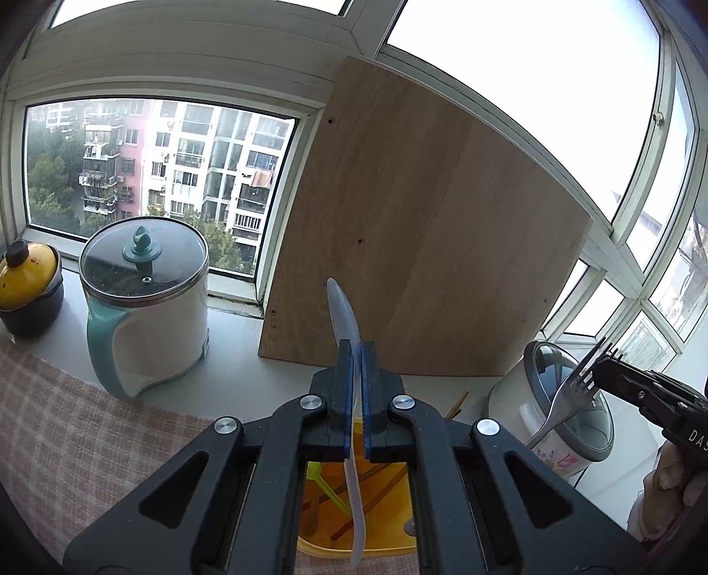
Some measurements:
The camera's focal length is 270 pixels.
What's the distance from my viewpoint to the wooden board located at [421, 230]?
Answer: About 33.5cm
What is the true 3D distance from the green utensil located at [325, 489] to the surface at [200, 117]?
Answer: About 47.1cm
what depth is the surface at [200, 117] at
Answer: About 29.4cm
The surface at [267, 96] — depth?
Answer: About 26.5cm
Between the surface at [240, 322] and the green utensil located at [325, 489], which is further from where the shot was taken?
Answer: The surface at [240, 322]
Estimate the distance from the camera to the surface at [295, 321].
Answer: About 35.9cm
From where the camera sits, does the surface at [302, 210] lie nearer than the surface at [144, 275]?
Answer: No
